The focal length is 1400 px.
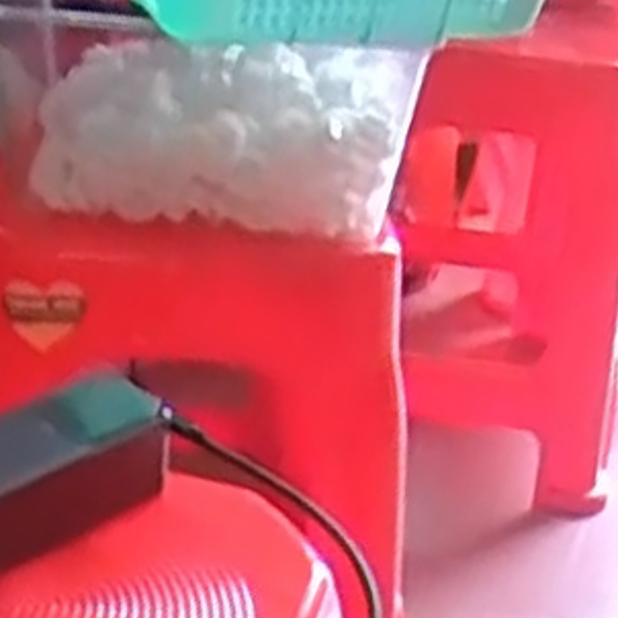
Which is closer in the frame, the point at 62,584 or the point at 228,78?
the point at 62,584

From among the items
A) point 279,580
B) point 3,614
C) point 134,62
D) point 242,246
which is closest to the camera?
point 3,614

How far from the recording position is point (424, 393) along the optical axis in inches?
58.25

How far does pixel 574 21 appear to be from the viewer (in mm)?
1552

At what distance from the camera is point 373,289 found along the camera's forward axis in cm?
99.7

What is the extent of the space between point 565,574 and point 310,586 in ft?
3.10

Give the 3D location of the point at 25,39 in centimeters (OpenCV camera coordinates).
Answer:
(-22.4, -21.2, 110.6)

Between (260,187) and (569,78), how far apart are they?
1.937 feet

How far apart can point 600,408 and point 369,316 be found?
657 mm

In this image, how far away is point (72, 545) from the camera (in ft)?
2.12

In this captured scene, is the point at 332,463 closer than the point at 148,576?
No

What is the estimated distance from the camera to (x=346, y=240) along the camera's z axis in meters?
0.97

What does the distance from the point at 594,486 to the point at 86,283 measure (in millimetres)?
809

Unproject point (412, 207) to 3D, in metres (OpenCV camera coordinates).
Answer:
(0.148, -0.146, 2.066)

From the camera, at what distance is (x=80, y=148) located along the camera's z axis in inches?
38.16

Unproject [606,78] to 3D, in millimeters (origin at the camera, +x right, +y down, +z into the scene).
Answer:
(291, -226, 1426)

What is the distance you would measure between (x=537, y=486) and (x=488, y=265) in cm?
48.5

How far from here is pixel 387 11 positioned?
0.90m

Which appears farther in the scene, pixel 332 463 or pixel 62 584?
pixel 332 463

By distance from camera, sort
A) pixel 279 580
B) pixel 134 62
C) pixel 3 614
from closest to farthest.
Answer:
pixel 3 614 → pixel 279 580 → pixel 134 62

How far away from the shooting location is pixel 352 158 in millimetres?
954

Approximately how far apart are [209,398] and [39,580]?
0.41m

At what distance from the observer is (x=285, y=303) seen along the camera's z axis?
0.99 m
